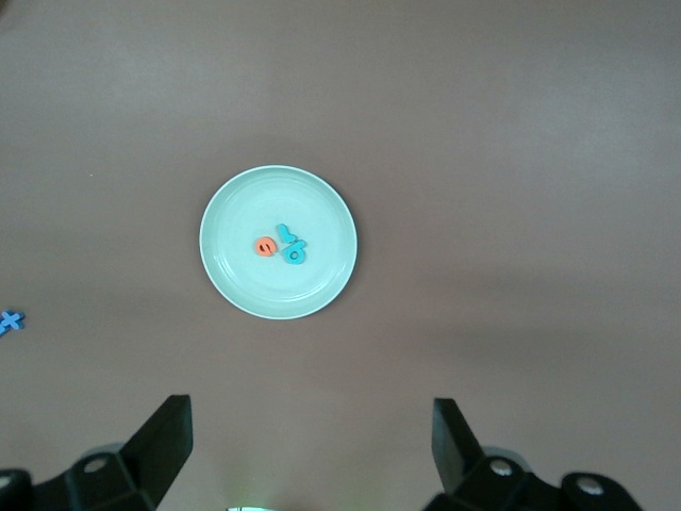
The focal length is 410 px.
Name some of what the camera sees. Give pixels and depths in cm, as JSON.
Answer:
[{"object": "green plate", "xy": [229, 287], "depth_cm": 54.1}]

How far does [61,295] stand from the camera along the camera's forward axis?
1.859ft

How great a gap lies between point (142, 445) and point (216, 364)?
0.496 metres

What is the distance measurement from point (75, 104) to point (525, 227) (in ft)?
1.942

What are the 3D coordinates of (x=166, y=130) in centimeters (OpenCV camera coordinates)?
(-22.2, -15.9, 51.4)

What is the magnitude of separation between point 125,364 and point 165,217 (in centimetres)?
22.7

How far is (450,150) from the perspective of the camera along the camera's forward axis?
514 mm

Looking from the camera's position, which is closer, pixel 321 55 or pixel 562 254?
pixel 321 55

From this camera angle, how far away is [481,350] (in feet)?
1.876

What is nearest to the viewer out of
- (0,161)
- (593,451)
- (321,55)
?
(321,55)

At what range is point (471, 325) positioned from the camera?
564 mm

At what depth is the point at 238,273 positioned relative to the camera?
545mm

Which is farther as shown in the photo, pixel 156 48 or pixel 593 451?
pixel 593 451

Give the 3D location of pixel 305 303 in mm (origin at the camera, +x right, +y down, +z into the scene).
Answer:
(-49, 62, 548)

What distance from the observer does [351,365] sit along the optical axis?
581 mm

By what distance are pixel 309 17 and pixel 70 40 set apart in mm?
290

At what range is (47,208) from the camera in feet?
1.768

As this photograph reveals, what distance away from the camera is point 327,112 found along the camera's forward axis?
506mm
